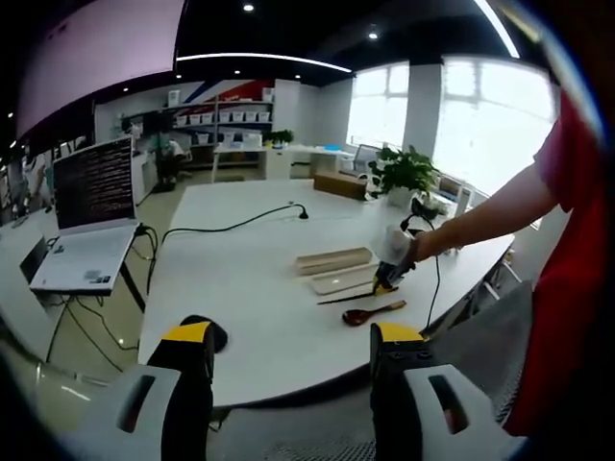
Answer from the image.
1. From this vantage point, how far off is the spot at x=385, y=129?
348 cm
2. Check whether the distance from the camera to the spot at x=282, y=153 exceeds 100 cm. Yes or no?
Yes
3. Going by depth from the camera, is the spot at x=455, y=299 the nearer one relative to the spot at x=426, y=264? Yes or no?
Yes
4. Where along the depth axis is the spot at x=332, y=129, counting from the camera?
523 cm
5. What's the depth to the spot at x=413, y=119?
262 cm
